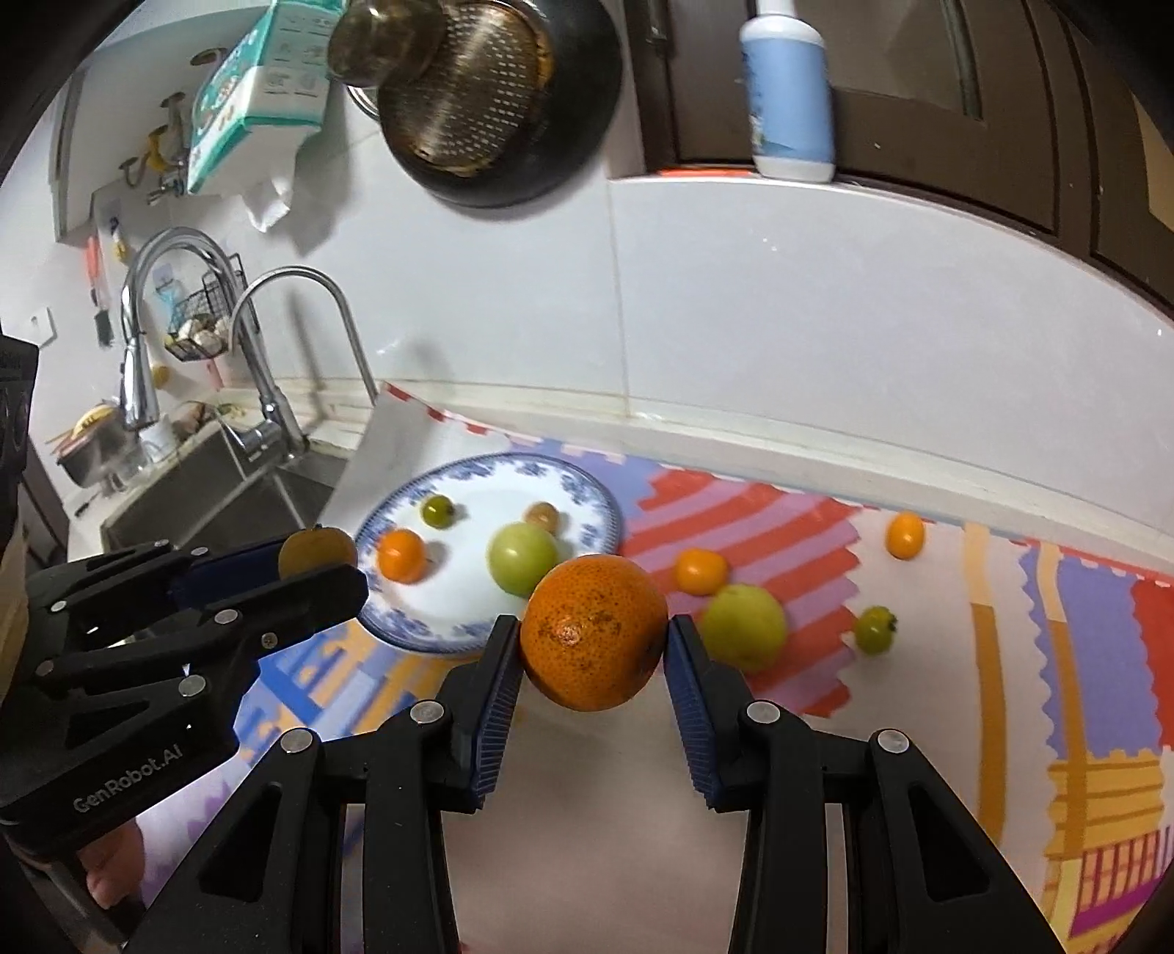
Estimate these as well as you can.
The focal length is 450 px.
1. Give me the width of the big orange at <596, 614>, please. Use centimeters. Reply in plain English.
Probably around 3.5 centimetres.
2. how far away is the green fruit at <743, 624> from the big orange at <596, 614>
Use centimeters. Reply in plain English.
Close to 14.5 centimetres.
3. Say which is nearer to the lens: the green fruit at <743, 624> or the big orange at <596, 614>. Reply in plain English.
The big orange is closer.
